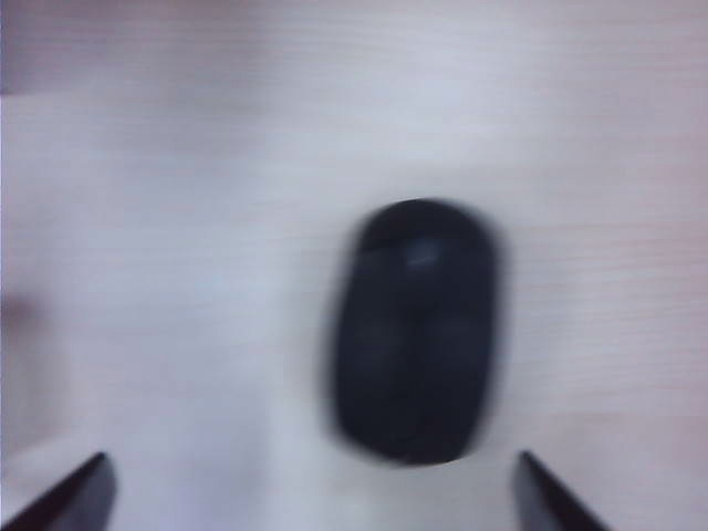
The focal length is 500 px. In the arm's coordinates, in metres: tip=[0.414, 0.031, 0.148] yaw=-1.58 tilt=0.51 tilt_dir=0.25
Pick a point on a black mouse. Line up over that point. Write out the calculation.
Black mouse: at (414, 331)
Going straight down, the gripper lands at: (372, 354)
Gap right in the picture ~ 0.014 m
Gap up in the picture ~ 0.009 m
Picture right, in the arm's axes = (cos(yaw), sin(yaw)) = (cos(-1.58), sin(-1.58)) = (-0.009, -1.000)
Picture up, in the arm's axes = (-sin(yaw), cos(yaw)) = (1.000, -0.009)
Move = gap right * picture right + gap up * picture up = 0.014 * (-0.009, -1.000) + 0.009 * (1.000, -0.009) = (0.009, -0.014) m
New position = tip + move = (0.414, 0.031) + (0.009, -0.014) = (0.423, 0.017) m
Length of the move = sqrt(0.009**2 + (-0.014)**2) = 0.017 m
Lined up before moving (within 0.02 m)? 0.017 < 0.02, so yes
